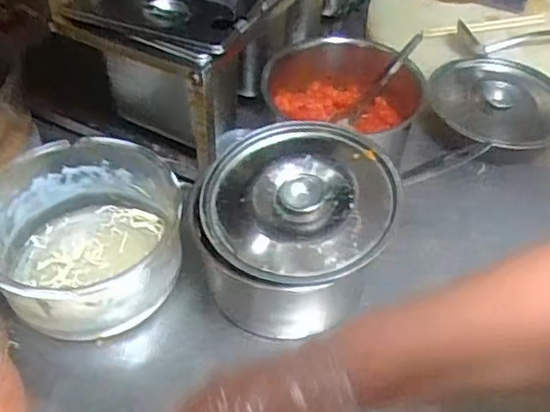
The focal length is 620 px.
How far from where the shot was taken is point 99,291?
492 millimetres

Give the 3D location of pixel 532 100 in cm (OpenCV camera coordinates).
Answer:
(32.1, -13.2, 75.7)

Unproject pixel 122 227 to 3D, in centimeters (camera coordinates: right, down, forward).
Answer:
(-15.6, 2.2, 64.6)

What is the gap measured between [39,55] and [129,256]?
233mm

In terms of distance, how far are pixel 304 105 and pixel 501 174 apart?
0.250 m

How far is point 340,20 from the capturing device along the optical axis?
36.51 inches

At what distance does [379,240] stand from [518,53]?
465 millimetres

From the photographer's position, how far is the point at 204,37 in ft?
2.112

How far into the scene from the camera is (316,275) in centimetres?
50.0

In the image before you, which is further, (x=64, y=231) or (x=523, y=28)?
(x=523, y=28)

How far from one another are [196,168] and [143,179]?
8.2 centimetres

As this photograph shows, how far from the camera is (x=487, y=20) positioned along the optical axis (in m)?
0.900

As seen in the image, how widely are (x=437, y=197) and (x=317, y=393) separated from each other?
1.425 ft

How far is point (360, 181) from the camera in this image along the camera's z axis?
1.824ft

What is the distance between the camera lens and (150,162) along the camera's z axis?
1.979 feet

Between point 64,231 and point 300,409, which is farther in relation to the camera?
point 64,231

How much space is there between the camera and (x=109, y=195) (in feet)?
2.107

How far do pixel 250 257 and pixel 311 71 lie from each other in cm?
30.4

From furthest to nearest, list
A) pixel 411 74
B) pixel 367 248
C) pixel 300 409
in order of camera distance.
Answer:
pixel 411 74 > pixel 367 248 > pixel 300 409

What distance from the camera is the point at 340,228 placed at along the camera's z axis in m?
0.525

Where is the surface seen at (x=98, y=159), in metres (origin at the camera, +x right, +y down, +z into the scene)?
(-0.172, -0.046, 0.616)

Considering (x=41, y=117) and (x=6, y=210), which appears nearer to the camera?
(x=6, y=210)

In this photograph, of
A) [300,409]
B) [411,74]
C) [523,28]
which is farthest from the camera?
[523,28]
